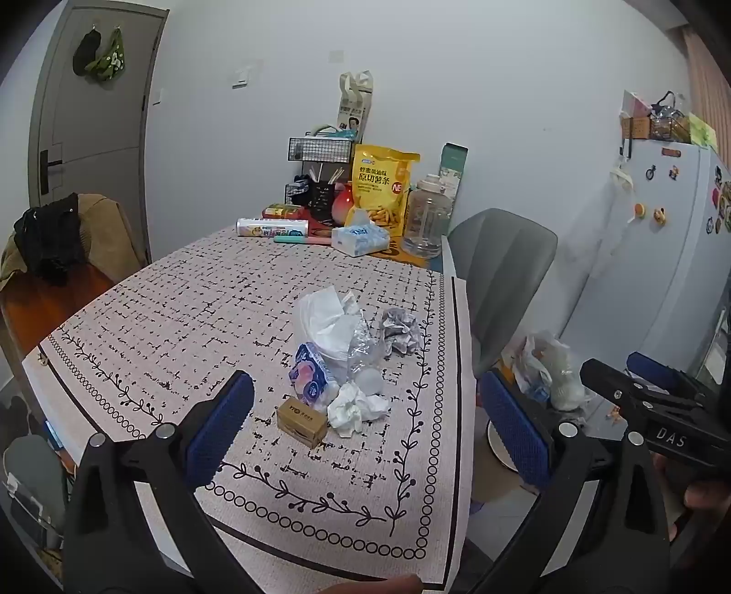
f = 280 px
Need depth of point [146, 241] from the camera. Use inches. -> 60.6 in
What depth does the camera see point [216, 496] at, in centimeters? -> 17.6 cm
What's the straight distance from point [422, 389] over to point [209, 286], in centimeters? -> 41.8 cm
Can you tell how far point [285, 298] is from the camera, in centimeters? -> 48.5 cm
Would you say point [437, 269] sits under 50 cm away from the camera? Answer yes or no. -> No
